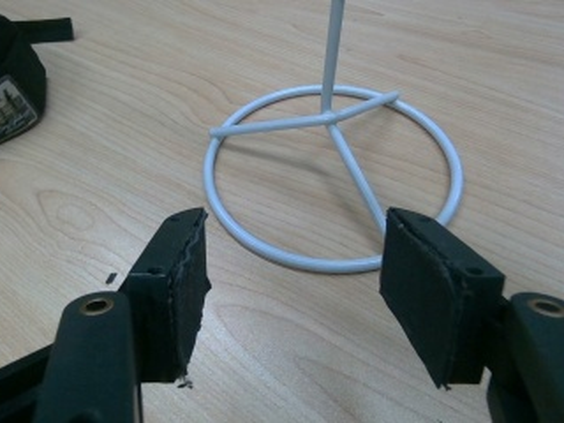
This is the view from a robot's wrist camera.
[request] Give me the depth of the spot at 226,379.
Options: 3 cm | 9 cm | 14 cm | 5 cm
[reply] 14 cm
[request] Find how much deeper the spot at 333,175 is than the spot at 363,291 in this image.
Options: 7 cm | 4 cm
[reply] 4 cm
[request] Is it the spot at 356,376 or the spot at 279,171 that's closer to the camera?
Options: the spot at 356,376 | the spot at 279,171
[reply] the spot at 356,376
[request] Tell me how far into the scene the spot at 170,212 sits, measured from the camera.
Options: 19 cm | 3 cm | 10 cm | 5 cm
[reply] 19 cm
